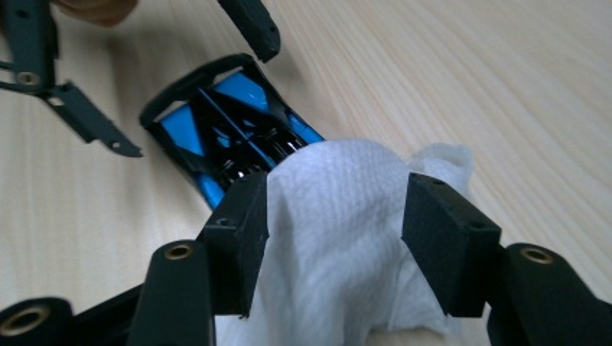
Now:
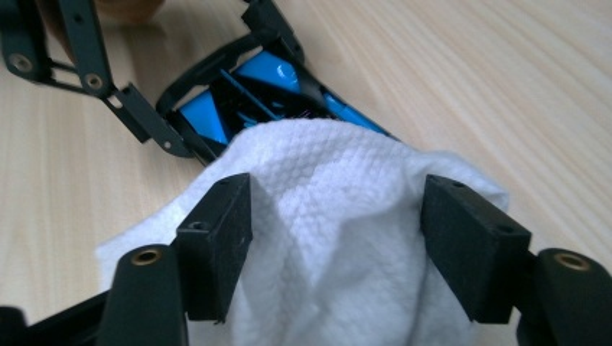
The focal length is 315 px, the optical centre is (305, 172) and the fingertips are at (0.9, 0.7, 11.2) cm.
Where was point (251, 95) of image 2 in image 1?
[224, 114]
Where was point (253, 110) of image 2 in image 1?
[226, 126]
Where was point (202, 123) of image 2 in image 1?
[181, 135]
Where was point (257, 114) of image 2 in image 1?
[230, 131]
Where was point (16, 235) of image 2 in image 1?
[1, 227]
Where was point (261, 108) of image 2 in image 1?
[233, 126]
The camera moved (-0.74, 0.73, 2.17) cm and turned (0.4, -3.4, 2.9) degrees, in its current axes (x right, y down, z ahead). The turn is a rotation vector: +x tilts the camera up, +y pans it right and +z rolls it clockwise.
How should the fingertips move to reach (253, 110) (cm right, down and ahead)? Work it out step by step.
Same point in image 1: (226, 126)
Lens distortion: small
With the camera's turn undone = (226, 126) rotated by (-0.4, 3.4, -2.9) degrees = (244, 132)
Shift in y = 132 - 110 = 22 px
Pixels from centre = 132 - 172 = -40 px
Depth = (focal length × move down - pixels from centre × move ahead) / shift = (315 × 0.73 - (-40) × 2.17) / 22 = (229.95 - (-86.8)) / 22 = 316.75 / 22 = 14.4 cm
Right of the camera = (x - centre x) × depth / focal length = (253 - 305) × 14.4 / 315 = -2.4 cm
Down from the camera = (y - centre y) × depth / focal length = (110 - 172) × 14.4 / 315 = -2.8 cm
From the fingertips = (right, down, depth) - fingertips = (-2.4, -2.8, 14.4) - (0.9, 0.7, 11.2) = (-3.3, -3.5, 3.2) cm
If I closed now, would that point be between the fingertips? no
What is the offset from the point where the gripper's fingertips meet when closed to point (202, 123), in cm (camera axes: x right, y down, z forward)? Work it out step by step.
Same point in image 1: (181, 135)
Lens distortion: small
With the camera's turn undone = (181, 135) rotated by (-0.4, 3.4, -2.9) degrees = (201, 144)
Shift in y = 144 - 123 = 21 px
Pixels from centre = 144 - 172 = -28 px
Depth = (focal length × move down - pixels from centre × move ahead) / shift = (315 × 0.73 - (-28) × 2.17) / 21 = (229.95 - (-60.76)) / 21 = 290.71 / 21 = 13.8 cm
Right of the camera = (x - centre x) × depth / focal length = (202 - 305) × 13.8 / 315 = -4.5 cm
Down from the camera = (y - centre y) × depth / focal length = (123 - 172) × 13.8 / 315 = -2.1 cm
From the fingertips = (right, down, depth) - fingertips = (-4.5, -2.1, 13.8) - (0.9, 0.7, 11.2) = (-5.4, -2.8, 2.6) cm
If I closed now, would that point be between the fingertips? no
